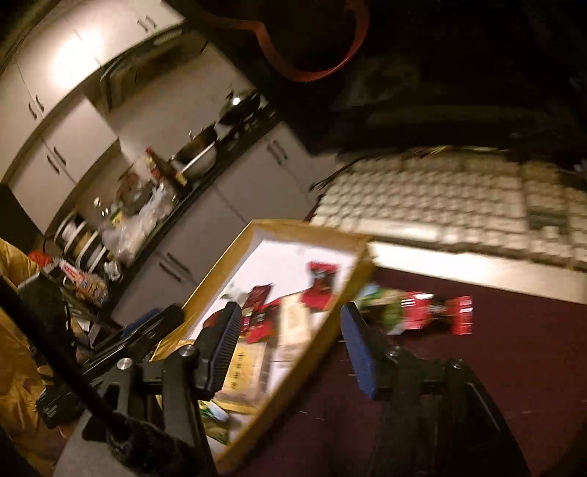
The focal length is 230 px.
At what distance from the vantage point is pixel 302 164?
1.228 m

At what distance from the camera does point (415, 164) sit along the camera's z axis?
9.90 inches

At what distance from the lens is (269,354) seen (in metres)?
0.229

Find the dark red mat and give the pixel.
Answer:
(477, 367)

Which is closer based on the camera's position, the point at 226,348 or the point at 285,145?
the point at 226,348

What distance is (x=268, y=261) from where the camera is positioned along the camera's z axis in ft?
1.168

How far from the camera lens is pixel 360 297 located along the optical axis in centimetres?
21.9

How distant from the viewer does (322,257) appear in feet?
0.976

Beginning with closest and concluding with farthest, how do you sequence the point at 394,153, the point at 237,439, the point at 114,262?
the point at 237,439 < the point at 394,153 < the point at 114,262

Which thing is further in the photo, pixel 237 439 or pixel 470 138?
pixel 470 138

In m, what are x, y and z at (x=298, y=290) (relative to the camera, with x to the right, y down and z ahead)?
(0.009, 0.053, 0.283)

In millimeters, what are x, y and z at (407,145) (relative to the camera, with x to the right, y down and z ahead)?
(165, -147, 266)

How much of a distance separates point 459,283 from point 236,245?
327mm

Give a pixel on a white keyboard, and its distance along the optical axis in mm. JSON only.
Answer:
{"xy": [458, 198], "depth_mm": 197}

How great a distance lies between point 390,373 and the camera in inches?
2.61

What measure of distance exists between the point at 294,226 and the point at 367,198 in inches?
4.24

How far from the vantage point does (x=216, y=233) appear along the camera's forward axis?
98.6 cm

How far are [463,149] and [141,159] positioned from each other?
1.477 meters

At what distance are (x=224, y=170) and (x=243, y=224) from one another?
0.273m
